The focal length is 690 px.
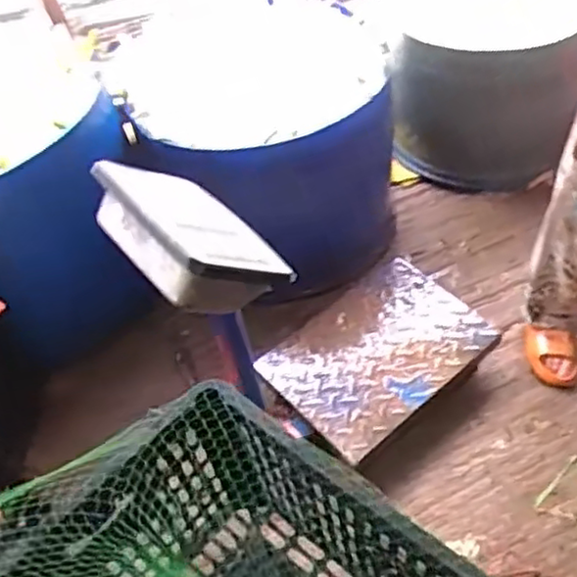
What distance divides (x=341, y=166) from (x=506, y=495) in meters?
0.69

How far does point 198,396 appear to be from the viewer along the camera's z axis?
2.032 feet

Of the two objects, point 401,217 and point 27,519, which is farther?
point 401,217

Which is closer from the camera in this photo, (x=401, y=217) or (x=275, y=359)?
(x=275, y=359)

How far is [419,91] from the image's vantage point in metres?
1.64

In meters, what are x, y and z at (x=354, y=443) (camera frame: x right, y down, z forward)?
(0.119, 0.272, 1.203)

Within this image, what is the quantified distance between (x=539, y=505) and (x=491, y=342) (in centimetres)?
31.3

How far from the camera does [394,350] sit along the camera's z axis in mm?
1294

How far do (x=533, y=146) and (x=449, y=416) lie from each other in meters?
0.77

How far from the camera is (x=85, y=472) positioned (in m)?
0.59

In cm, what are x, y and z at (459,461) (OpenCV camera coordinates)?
(31.7, 31.9, 123.5)

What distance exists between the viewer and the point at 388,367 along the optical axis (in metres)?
1.27

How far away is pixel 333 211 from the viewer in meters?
1.51

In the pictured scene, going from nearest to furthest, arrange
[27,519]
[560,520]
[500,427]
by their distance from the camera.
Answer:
[27,519] < [560,520] < [500,427]

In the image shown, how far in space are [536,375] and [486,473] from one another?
233 millimetres

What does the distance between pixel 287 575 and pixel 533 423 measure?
73.3 cm

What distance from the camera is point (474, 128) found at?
5.528 ft

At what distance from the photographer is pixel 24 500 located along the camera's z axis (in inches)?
23.14

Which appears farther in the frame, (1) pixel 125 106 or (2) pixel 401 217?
(2) pixel 401 217

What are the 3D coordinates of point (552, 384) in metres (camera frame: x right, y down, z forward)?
(0.512, 0.186, 1.282)

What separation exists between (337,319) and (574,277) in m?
0.45

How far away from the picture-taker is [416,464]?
1.24 m

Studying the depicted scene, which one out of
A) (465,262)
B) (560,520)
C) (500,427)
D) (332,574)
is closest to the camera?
(332,574)
